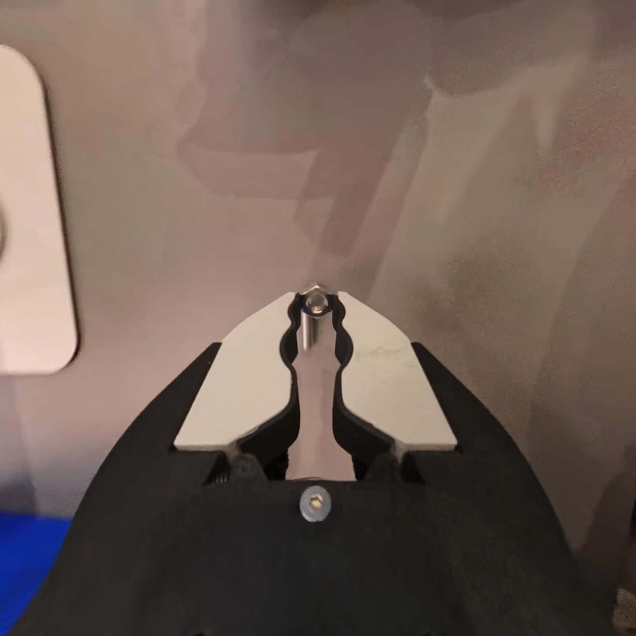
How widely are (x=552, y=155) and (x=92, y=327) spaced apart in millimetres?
350

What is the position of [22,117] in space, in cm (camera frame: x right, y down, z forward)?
(-20.5, -13.9, 18.5)

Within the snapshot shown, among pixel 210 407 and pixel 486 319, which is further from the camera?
pixel 486 319

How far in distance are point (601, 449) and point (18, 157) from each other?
1.564ft

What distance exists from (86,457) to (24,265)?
6.34 inches

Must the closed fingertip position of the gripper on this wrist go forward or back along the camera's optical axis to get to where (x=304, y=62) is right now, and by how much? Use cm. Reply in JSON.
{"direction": "forward", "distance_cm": 3.2}

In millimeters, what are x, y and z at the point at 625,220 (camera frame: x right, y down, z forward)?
(206, -65, 178)

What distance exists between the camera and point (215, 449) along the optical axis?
0.202 feet

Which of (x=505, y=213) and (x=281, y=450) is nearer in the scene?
(x=281, y=450)

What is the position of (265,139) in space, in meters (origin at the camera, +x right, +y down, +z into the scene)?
(-0.036, -0.122, 0.183)

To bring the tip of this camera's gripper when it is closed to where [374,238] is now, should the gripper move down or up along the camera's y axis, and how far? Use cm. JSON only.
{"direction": "up", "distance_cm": 4.6}

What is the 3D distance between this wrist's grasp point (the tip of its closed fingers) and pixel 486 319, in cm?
13.2

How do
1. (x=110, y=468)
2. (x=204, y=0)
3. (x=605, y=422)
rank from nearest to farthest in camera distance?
(x=110, y=468) → (x=204, y=0) → (x=605, y=422)

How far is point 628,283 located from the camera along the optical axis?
184 millimetres

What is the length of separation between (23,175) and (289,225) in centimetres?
19.3

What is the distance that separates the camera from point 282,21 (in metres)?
0.17

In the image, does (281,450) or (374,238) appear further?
(374,238)

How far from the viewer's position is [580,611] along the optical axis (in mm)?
40

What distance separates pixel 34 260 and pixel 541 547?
30.5cm

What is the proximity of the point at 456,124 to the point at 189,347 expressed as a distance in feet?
0.80

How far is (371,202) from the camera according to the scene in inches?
7.30

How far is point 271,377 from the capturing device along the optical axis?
0.08 meters

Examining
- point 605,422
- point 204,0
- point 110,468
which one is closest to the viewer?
point 110,468

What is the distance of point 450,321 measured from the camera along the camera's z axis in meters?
0.19

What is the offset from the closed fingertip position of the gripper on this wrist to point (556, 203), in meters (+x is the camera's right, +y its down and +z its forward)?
(0.160, -0.067, 0.036)

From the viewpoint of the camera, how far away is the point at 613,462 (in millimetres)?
203

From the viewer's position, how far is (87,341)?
0.690 ft
